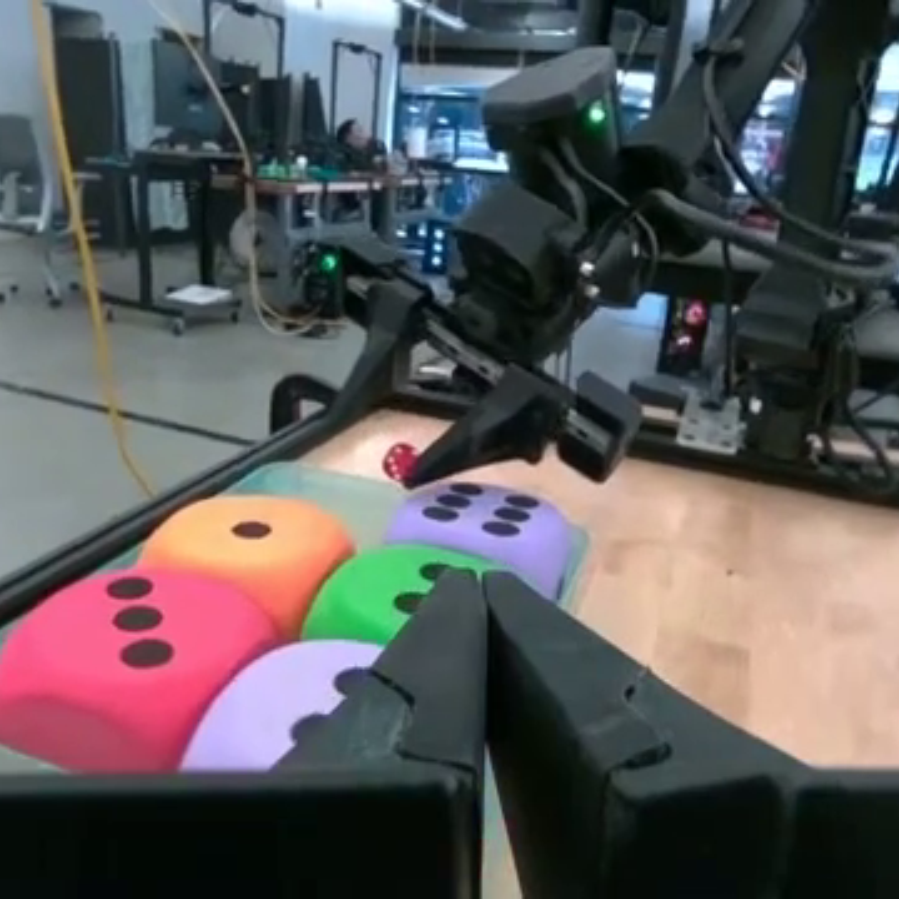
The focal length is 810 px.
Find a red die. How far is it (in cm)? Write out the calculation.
Location: (123, 658)
Edges: (43, 761), (195, 575)
Apparent size = √((195 − 43)² + (761 − 575)²) = 240 px
True size ≈ 8.3 cm
Distance from the camera = focal length × true size ÷ apparent size = 810 × 8.3 ÷ 240 = 28.0 cm
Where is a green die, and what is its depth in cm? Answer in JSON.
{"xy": [373, 595], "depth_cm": 30.8}
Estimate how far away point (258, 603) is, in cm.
31.2
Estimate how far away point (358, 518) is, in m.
0.42
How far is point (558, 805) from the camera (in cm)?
7.1
